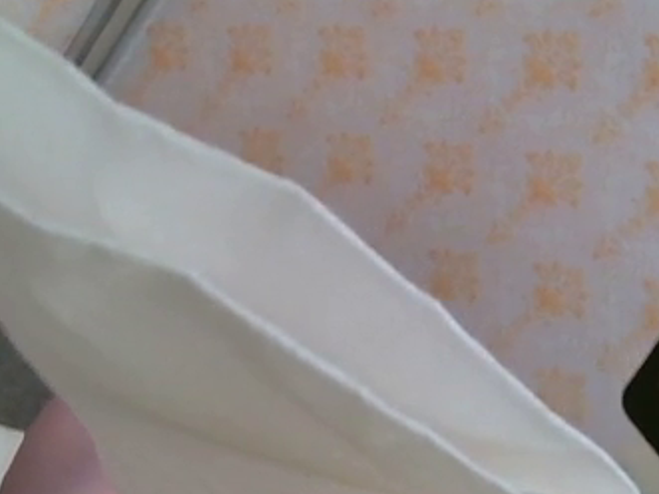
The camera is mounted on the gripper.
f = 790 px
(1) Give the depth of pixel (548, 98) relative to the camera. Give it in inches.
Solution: approximately 25.4in
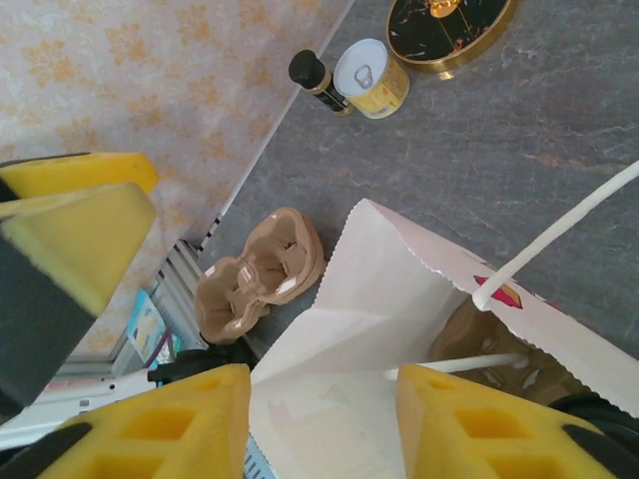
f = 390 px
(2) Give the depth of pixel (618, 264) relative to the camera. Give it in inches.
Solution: approximately 12.9in
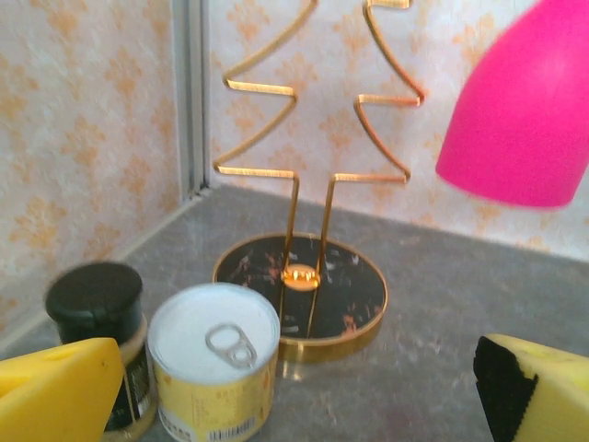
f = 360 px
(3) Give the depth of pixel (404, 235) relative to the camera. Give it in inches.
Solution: approximately 17.9in
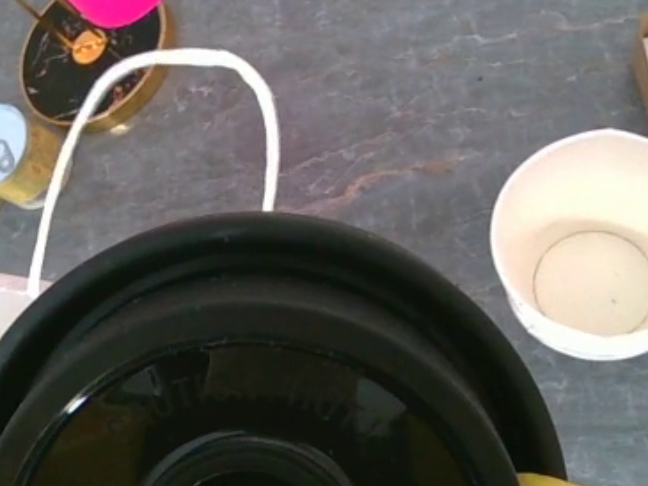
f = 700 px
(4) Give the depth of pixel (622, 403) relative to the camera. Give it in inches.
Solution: approximately 17.0in
